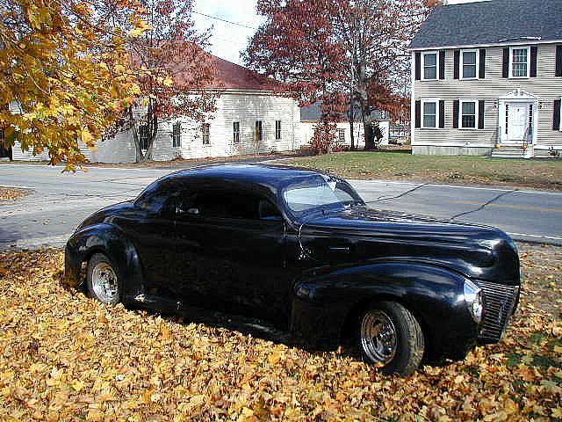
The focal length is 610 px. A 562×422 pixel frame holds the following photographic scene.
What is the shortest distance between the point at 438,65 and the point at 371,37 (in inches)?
312

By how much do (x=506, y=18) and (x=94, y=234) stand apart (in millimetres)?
36572

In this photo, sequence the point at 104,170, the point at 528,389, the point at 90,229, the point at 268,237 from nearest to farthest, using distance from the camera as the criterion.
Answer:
the point at 528,389
the point at 268,237
the point at 90,229
the point at 104,170

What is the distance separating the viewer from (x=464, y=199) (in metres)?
17.4

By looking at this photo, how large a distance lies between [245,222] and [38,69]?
2982 millimetres

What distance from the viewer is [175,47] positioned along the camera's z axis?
35469 mm

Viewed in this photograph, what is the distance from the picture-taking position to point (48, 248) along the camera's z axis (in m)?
11.1

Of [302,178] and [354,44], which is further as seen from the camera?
[354,44]

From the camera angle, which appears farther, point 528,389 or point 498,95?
point 498,95

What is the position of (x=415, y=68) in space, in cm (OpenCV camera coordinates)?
(867, -918, 3925)

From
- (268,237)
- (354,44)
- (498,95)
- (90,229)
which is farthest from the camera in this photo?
(354,44)

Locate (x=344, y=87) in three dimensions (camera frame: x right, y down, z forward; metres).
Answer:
(4.64, -8.98, 44.44)

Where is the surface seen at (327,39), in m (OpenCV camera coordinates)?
(3.31, -12.09, 42.97)

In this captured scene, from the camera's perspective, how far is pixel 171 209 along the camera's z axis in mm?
6754

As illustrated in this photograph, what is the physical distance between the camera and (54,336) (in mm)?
6320

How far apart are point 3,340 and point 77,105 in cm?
267

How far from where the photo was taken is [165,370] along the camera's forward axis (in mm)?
5402

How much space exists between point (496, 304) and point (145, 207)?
3.96m

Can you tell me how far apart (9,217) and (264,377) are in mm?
12184

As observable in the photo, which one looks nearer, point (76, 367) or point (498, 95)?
point (76, 367)

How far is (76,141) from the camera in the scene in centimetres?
730

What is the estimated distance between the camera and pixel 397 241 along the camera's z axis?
534 cm

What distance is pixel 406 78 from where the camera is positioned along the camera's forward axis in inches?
1821
